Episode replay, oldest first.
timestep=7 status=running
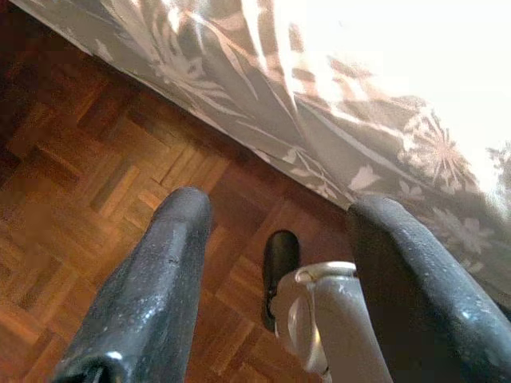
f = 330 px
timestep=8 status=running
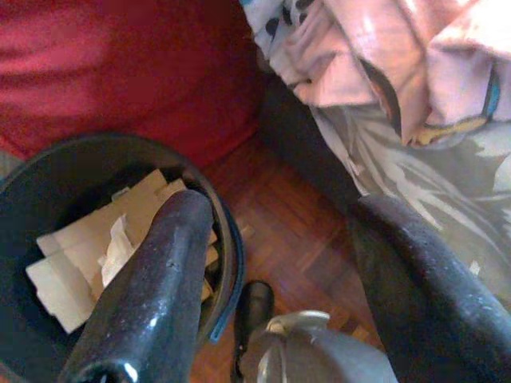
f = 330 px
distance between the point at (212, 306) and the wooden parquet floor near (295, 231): 35.2 cm.
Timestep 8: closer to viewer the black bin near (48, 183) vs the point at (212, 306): The point at (212, 306).
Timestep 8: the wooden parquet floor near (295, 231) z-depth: 67.5 cm.
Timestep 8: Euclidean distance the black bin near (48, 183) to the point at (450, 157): 48.5 cm.
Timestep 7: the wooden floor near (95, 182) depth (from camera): 71.2 cm.
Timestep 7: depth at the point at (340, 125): 29.4 cm.
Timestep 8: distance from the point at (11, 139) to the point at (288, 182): 48.2 cm.
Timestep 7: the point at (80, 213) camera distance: 70.7 cm.
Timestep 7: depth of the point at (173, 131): 71.2 cm.
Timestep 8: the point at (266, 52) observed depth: 35.7 cm.
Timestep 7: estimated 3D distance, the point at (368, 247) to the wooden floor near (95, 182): 73.3 cm.
